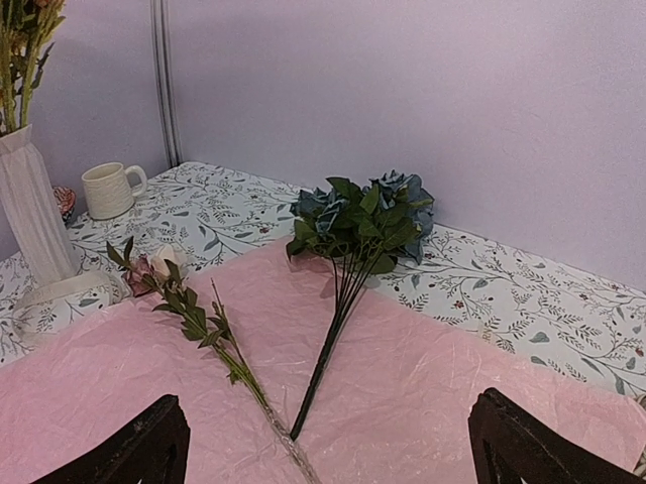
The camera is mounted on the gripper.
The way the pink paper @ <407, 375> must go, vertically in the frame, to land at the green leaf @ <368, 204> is up.
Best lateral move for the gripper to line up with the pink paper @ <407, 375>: right.
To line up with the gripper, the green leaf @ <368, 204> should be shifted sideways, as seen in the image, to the left.
